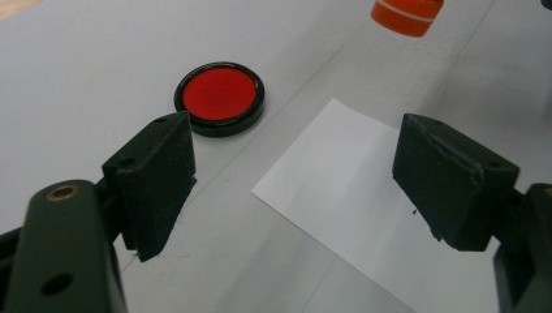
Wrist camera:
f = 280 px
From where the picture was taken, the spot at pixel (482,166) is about 6.3 cm away.
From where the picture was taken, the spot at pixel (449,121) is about 21.5 cm away.
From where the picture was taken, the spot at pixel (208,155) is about 19.8 cm away.
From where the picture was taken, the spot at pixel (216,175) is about 18.9 cm away.
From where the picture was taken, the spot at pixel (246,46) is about 26.2 cm away.
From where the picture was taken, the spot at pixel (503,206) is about 6.4 cm away.
